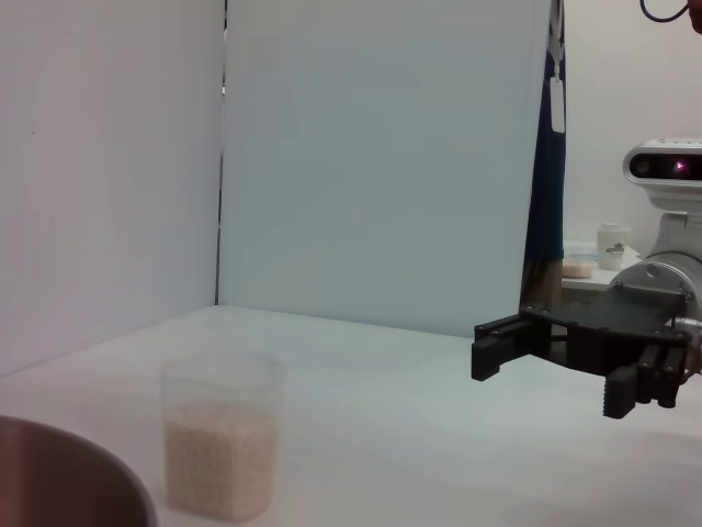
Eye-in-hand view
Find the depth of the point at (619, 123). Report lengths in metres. 2.286 m
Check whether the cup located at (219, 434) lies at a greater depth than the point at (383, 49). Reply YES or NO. NO
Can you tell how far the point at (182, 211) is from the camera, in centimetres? 80.4 cm
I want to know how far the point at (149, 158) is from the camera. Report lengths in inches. 28.9 in
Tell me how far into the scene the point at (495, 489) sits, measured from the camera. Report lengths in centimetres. 41.7 cm
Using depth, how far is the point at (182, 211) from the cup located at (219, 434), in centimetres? 49.2 cm
